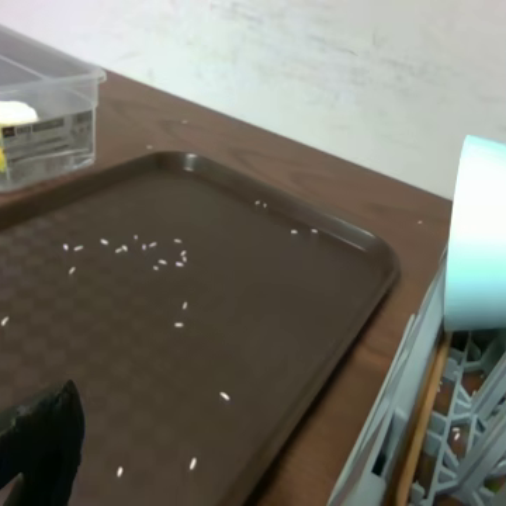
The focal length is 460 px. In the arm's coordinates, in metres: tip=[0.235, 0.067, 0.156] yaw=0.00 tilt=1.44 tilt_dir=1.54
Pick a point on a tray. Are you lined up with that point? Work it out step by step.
Tray: pixel (13, 315)
Going straight down, the gripper lands: below the picture
Gap right in the picture ≈ -0.177 m
Gap up in the picture ≈ 0.166 m
Picture right, in the arm's axes = (cos(yaw), sin(yaw)) = (cos(0.00), sin(0.00)) = (1.000, 0.000)
Picture up, in the arm's axes = (-sin(yaw), cos(yaw)) = (0.000, 1.000)
Move = gap right · picture right + gap up · picture up = -0.177 · (1.000, 0.000) + 0.166 · (0.000, 1.000) = (-0.177, 0.166) m
New position = tip + move = (0.235, 0.067) + (-0.177, 0.166) = (0.058, 0.233) m
Length of the move = √((-0.177)² + 0.166²) = 0.243 m
Lined up (within 0.02 m)? 0.243 ≥ 0.02, so no
